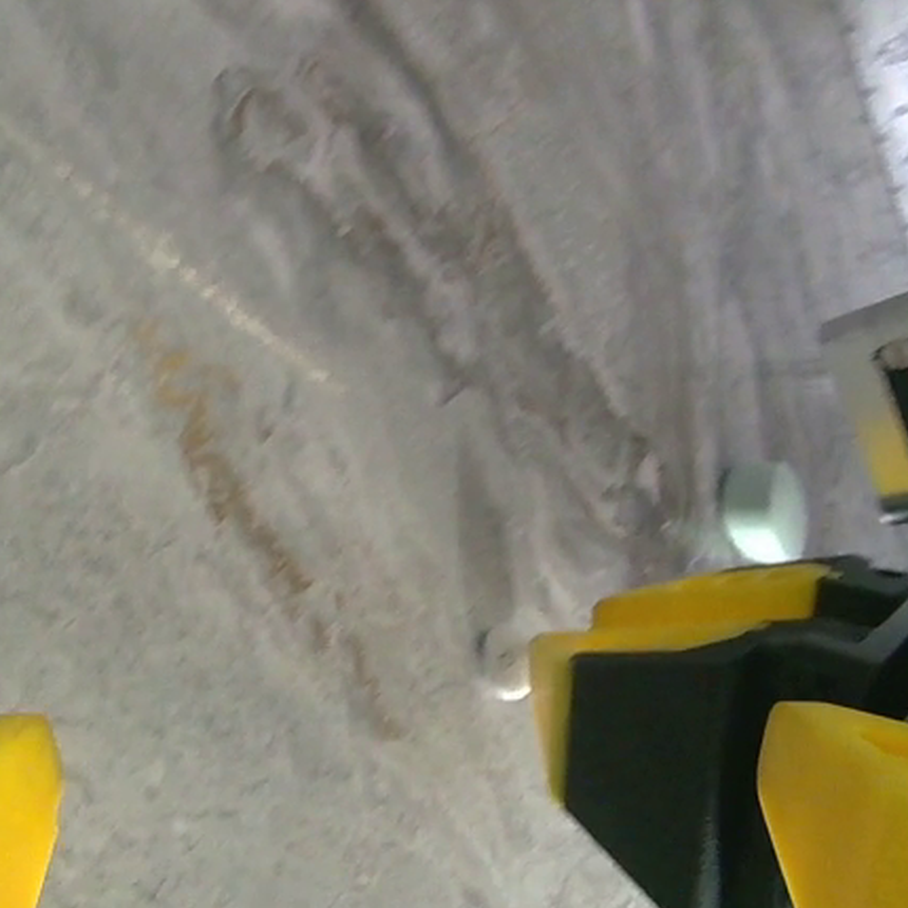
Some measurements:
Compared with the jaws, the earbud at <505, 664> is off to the right.
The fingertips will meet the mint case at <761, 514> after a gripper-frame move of 16.1 cm to the right, 11.8 cm down and 25.2 cm forward.
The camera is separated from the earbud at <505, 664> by 25.2 cm.
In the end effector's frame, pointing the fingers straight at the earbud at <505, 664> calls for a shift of 3.2 cm to the right and 9.9 cm down.
